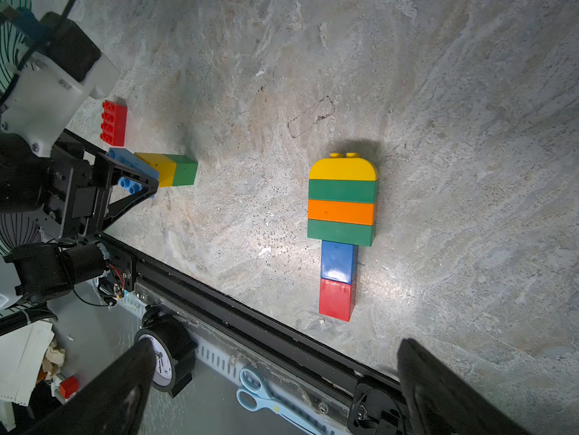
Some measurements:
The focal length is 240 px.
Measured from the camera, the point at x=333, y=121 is 0.262 metres away.
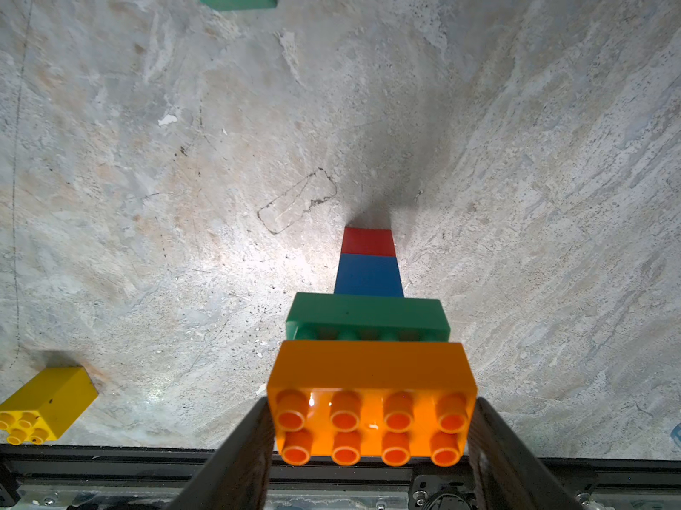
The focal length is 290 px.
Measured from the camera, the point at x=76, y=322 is 0.244 metres away.
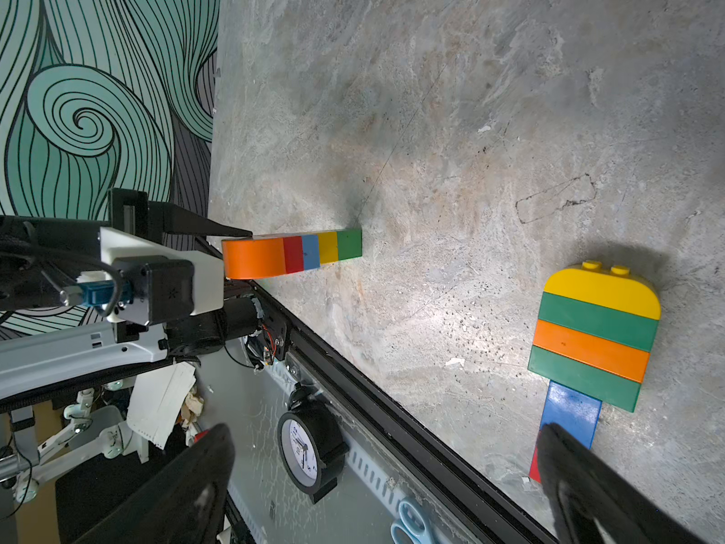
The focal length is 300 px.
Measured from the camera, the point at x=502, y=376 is 0.269 metres away.
